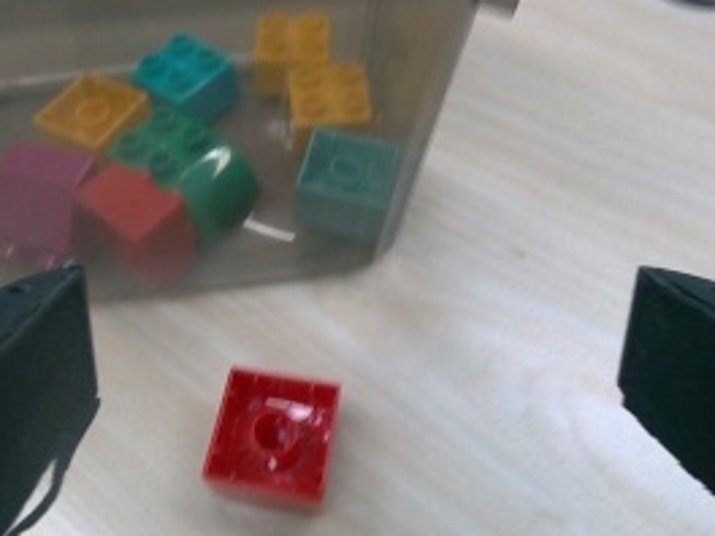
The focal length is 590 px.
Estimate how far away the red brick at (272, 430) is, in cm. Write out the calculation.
Actual size ≈ 3.4 cm
Opposite edges: (260, 502), (282, 374)
Size in the image = √((282 - 260)² + (502 - 374)²) = 130 px
Distance = focal length × actual size / size in the image = 590 × 3.4 / 130 = 15.4 cm
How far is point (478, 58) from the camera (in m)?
0.280
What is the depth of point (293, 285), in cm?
21.0
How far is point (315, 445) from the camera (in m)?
0.162
